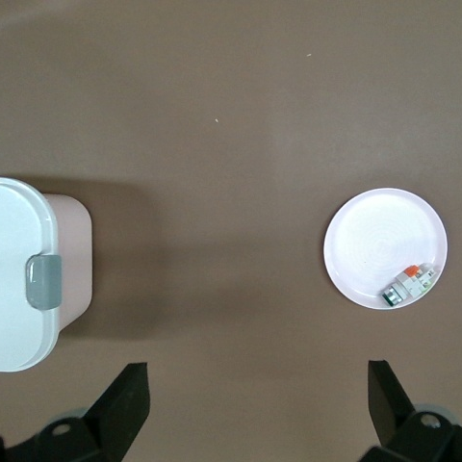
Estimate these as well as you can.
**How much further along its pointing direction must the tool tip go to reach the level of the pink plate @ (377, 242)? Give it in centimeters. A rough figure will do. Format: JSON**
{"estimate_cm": 41}

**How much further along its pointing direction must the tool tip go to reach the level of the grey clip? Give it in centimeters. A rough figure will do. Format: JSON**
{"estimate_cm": 27}

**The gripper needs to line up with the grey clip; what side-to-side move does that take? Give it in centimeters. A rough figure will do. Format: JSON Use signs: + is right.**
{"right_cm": -27}

